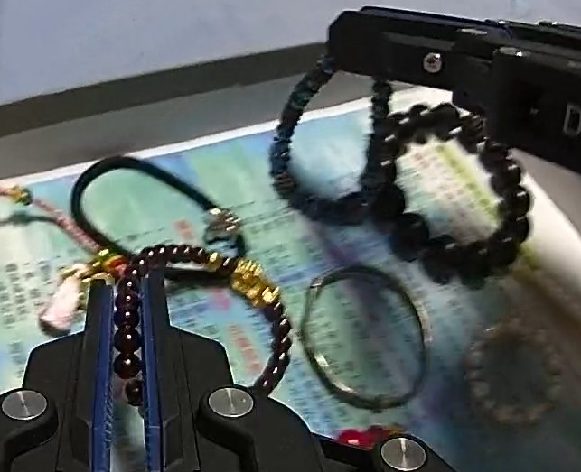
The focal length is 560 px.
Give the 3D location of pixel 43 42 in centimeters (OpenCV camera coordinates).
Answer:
(-10.8, -8.6, 21.9)

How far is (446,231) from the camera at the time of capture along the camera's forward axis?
21.5 cm

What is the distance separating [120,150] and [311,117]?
8.3 centimetres

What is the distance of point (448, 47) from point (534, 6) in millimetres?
350

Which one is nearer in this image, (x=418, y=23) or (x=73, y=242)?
(x=418, y=23)

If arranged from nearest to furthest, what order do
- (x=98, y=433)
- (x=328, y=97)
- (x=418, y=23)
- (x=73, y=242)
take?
(x=98, y=433), (x=418, y=23), (x=73, y=242), (x=328, y=97)

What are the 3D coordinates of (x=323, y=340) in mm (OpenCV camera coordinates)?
(11, 33, 174)

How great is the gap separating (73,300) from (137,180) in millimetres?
53

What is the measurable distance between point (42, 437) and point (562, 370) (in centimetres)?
18.8

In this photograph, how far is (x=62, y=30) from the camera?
0.227 m

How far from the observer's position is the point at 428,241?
20.4 cm

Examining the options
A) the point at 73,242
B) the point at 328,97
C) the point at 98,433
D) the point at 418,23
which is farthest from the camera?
the point at 328,97

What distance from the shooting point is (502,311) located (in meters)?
0.202

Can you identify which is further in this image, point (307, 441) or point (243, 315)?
point (243, 315)

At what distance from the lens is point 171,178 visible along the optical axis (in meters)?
0.191

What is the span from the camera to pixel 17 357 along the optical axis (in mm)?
139

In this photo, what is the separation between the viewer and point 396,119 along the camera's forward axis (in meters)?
0.232

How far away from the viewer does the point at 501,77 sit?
10.4cm

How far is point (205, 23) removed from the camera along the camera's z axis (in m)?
0.258

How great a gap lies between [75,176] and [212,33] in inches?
4.53

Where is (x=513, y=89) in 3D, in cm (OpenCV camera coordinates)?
(4.6, -2.7, 10.3)

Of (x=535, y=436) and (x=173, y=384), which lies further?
(x=535, y=436)

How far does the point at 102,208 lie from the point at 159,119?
0.125 ft
